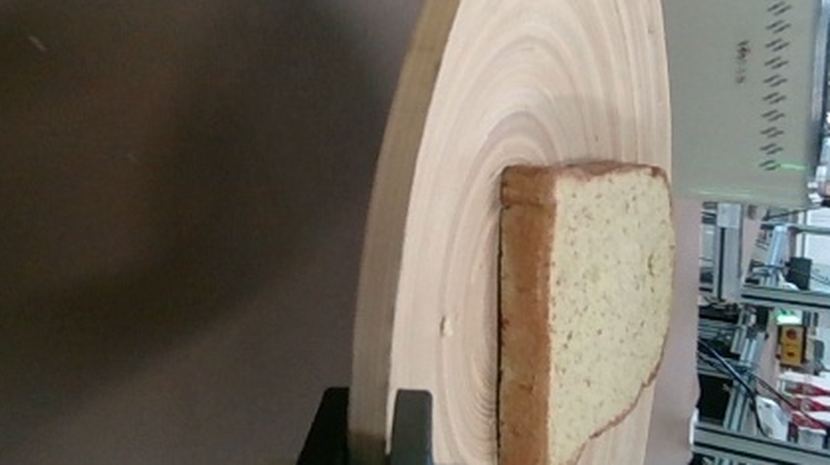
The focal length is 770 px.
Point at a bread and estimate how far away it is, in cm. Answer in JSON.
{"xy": [585, 230], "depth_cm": 26.5}
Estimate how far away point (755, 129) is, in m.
0.534
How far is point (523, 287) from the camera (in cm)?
25.2
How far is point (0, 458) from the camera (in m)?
0.192
